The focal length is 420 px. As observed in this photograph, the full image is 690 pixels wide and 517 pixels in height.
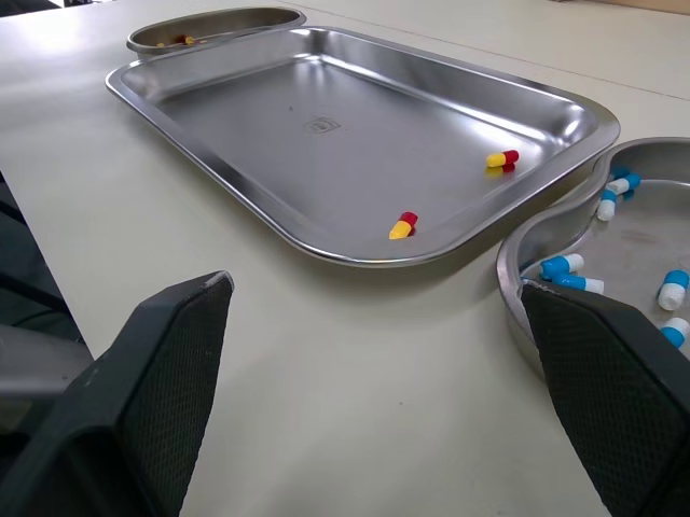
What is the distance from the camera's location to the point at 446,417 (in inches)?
5.06

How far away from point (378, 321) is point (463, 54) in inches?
13.98

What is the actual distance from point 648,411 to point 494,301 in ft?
0.34

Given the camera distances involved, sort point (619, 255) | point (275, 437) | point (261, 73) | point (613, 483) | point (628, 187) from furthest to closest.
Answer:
point (261, 73) > point (628, 187) > point (619, 255) > point (275, 437) > point (613, 483)

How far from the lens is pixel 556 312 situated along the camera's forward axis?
0.09 metres

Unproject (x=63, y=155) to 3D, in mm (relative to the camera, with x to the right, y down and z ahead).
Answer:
(-185, -69, 276)

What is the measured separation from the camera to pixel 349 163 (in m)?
0.25

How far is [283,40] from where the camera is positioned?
1.247 ft

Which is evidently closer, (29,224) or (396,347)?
(396,347)

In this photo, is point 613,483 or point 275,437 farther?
point 275,437

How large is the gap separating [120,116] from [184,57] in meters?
0.07

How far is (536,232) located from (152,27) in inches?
16.90

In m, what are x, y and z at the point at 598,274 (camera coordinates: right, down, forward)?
(0.104, 0.005, 0.170)

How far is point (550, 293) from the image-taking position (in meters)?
0.09

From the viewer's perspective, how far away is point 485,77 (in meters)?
0.28

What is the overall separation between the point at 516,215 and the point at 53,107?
1.196 feet

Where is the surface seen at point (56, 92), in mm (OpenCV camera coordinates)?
(-251, -148, 366)

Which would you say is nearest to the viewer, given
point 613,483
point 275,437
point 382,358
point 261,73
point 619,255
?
point 613,483

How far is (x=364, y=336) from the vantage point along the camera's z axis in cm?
15.3

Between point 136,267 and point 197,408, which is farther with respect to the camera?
point 136,267

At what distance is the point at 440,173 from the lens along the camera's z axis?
0.783 ft

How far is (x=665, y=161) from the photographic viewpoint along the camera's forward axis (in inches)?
8.31

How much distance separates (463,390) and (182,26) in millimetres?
465
